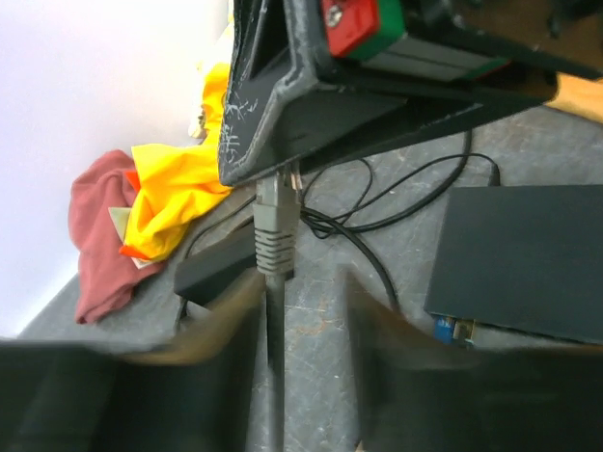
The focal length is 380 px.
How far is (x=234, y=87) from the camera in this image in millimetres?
108

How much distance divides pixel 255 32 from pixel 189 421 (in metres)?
0.086

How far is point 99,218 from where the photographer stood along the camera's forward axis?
18.67 inches

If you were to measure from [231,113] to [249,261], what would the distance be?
238 millimetres

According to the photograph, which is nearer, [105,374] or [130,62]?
[105,374]

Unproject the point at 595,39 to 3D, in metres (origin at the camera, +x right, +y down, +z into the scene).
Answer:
(0.049, -0.031, 0.061)

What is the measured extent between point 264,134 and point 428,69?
1.32 inches

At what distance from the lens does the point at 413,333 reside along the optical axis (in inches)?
3.26

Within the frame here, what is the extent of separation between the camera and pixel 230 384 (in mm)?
84

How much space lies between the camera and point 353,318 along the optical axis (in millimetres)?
118

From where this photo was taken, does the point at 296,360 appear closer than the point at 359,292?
No

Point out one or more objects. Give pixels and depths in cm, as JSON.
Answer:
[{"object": "grey boot", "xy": [273, 227], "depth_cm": 11.4}]

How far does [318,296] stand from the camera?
342 millimetres

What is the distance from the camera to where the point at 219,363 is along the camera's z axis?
75 mm

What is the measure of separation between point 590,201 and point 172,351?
0.856 ft

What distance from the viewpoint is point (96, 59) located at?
20.32 inches

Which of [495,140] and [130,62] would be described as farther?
[130,62]

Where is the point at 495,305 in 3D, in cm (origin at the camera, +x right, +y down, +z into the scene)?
(12.1, 5.0, 23.2)
